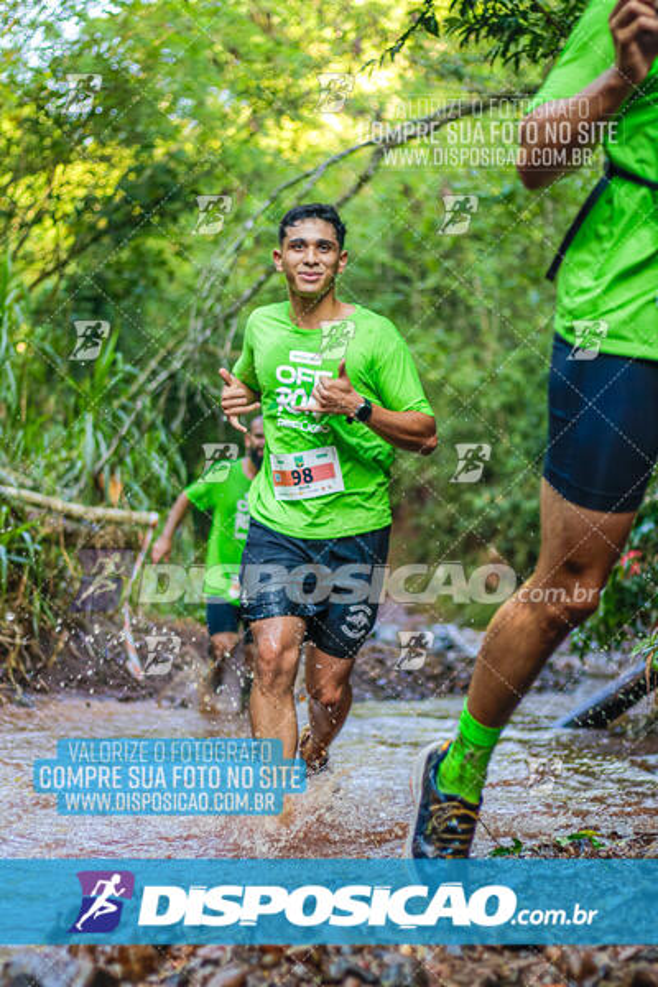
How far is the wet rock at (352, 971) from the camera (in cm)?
227.3
